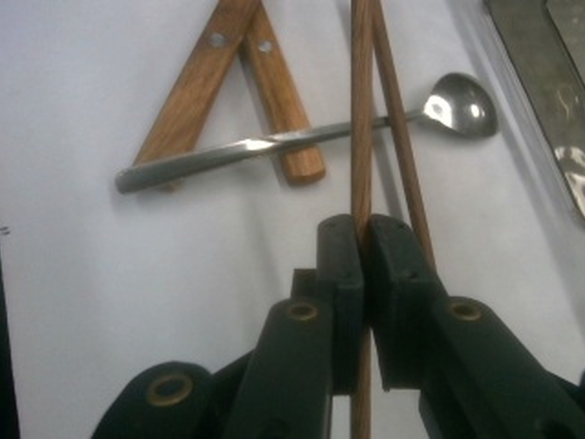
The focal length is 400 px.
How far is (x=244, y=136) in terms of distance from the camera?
16.6 centimetres

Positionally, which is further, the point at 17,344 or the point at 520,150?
the point at 520,150

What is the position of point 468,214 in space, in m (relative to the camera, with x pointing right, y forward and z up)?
(0.082, 0.178, 0.002)

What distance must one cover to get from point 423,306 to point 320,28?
0.166m

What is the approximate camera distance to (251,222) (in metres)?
0.156

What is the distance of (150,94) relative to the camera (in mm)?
163

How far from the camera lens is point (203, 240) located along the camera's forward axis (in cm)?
15.0

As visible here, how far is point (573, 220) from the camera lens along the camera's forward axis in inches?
7.49

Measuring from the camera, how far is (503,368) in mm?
49

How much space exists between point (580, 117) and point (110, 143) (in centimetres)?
20.7

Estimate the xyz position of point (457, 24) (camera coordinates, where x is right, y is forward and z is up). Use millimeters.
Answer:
(92, 214, 109)

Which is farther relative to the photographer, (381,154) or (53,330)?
(381,154)

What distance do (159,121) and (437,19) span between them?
0.161m

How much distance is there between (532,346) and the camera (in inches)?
6.48

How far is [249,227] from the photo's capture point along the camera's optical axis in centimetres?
15.5

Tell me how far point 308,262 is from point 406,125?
0.073 m

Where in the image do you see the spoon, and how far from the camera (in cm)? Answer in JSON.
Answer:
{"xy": [304, 139], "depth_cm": 15.5}

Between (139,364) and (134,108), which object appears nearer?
(139,364)
